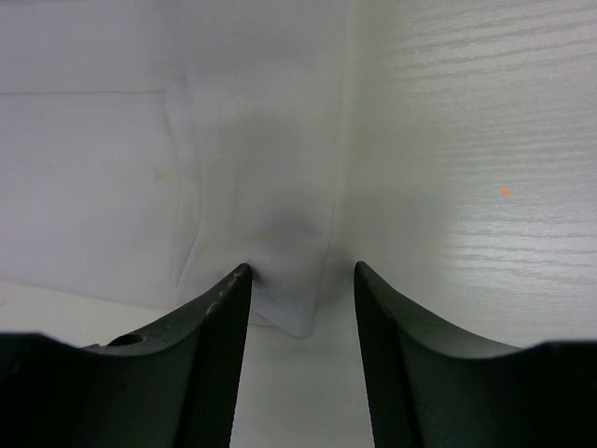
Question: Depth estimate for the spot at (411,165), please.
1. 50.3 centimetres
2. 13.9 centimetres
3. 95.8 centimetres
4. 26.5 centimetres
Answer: 2. 13.9 centimetres

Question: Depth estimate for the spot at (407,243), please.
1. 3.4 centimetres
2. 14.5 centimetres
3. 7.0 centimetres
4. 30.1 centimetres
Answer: 2. 14.5 centimetres

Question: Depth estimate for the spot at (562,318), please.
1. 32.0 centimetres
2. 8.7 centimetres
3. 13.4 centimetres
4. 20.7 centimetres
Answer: 3. 13.4 centimetres

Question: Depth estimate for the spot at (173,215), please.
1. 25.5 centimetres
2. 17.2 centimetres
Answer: 2. 17.2 centimetres

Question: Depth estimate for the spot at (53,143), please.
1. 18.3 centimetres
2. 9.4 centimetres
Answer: 1. 18.3 centimetres

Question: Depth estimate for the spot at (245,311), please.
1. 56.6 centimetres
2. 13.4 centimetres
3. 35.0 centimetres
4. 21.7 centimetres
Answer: 2. 13.4 centimetres

